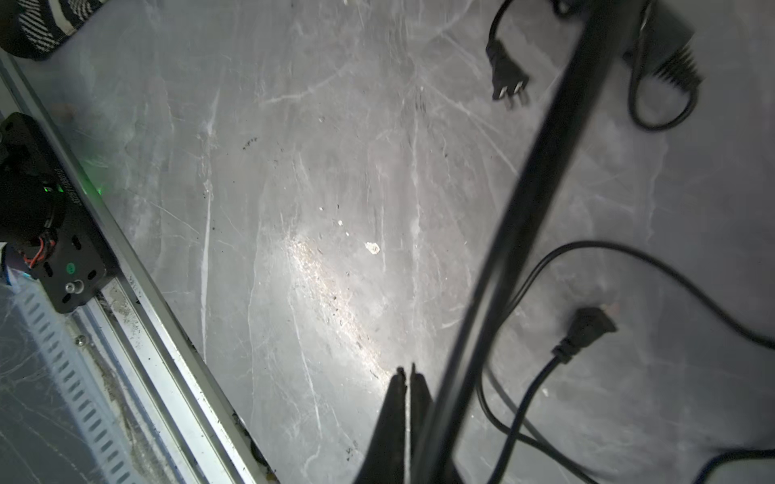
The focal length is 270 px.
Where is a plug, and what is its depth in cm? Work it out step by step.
Position in the image: (590, 325)
Edges: (553, 349), (605, 314)
Size in the image = sqrt((605 - 553)^2 + (349 - 314)^2) = 63 px
Actual size: about 4.7 cm
Distance = focal length * actual size / size in the image = 270 * 4.7 / 63 = 20.1 cm
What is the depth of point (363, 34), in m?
0.247
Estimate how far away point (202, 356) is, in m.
0.260
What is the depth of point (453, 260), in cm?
22.8
